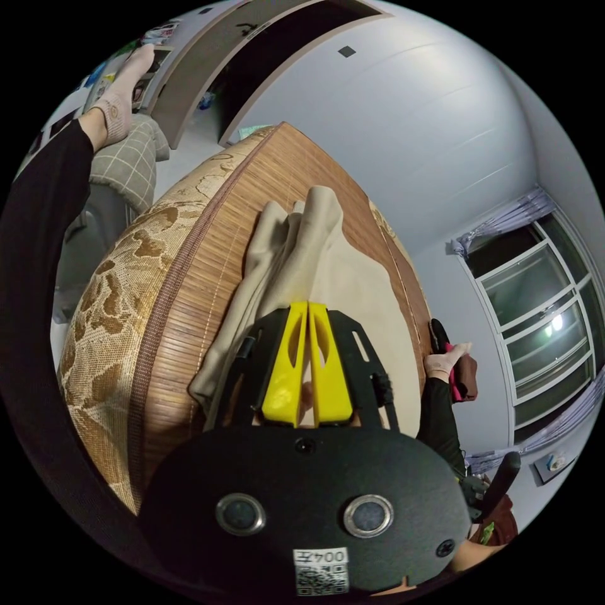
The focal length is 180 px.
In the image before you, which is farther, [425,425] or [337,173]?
[337,173]

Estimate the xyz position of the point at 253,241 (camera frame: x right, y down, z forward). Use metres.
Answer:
(-0.062, -0.080, 0.198)

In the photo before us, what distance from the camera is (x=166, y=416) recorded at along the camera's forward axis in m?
0.09

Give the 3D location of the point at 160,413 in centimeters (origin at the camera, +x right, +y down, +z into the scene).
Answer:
(-10.3, 7.4, 8.8)

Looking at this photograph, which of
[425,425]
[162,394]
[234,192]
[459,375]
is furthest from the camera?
[459,375]

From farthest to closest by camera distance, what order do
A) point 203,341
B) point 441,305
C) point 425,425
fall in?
1. point 441,305
2. point 425,425
3. point 203,341

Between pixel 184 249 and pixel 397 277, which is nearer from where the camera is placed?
pixel 184 249

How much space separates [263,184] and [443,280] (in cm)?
263.9

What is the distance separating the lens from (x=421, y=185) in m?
1.40

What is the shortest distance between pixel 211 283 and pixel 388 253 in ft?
2.94

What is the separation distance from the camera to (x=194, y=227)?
160 mm

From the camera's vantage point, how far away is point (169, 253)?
13.6 centimetres

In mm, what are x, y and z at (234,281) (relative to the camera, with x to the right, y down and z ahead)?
(-74, -29, 177)

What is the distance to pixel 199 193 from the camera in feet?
0.60

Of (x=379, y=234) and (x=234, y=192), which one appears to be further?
(x=379, y=234)

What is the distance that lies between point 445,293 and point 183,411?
2709 millimetres

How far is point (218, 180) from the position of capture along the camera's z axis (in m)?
0.21

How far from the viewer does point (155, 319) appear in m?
0.11

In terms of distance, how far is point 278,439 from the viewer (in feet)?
0.16

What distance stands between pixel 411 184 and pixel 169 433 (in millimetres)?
2266

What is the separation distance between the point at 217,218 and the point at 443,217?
2.72 m

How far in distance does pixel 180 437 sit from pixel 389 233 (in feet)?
5.01

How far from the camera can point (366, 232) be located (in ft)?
2.25
